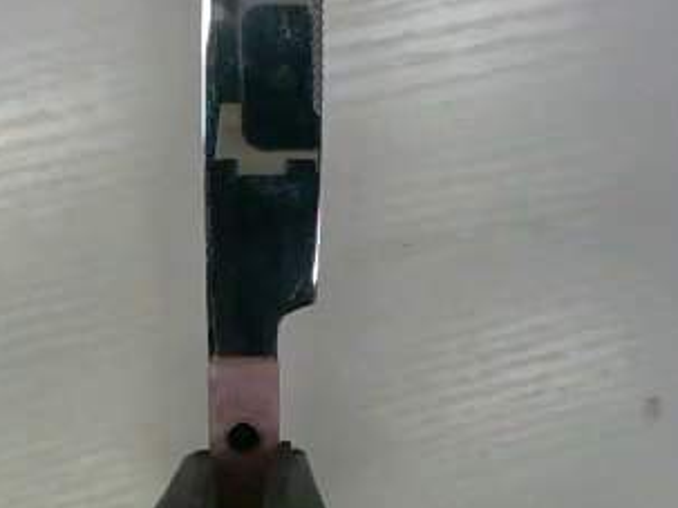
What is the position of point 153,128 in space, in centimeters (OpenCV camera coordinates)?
(-3.5, -2.3, 16.7)

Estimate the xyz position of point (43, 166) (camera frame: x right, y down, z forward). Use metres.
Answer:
(-0.056, -0.016, 0.166)

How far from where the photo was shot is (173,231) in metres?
0.17

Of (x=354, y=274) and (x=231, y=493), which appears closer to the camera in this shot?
(x=231, y=493)

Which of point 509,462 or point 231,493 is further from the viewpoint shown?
point 509,462

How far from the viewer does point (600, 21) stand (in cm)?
17.3

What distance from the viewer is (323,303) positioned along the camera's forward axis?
0.573ft

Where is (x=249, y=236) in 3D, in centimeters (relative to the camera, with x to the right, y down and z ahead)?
(-1.3, -0.2, 12.7)

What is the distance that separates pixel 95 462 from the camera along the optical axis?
0.17m

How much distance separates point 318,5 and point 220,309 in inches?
1.73

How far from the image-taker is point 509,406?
181 mm

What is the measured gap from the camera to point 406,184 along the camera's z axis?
0.569ft

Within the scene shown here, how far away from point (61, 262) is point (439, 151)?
7.5cm

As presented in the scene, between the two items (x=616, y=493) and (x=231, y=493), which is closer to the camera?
(x=231, y=493)

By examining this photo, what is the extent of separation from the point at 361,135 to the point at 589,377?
6.8 cm

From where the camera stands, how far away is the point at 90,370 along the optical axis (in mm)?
172

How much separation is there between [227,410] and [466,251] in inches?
2.61

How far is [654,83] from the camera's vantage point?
0.17m

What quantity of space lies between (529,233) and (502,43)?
0.04 meters

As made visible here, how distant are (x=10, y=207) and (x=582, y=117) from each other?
0.11 metres

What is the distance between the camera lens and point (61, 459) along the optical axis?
0.17m
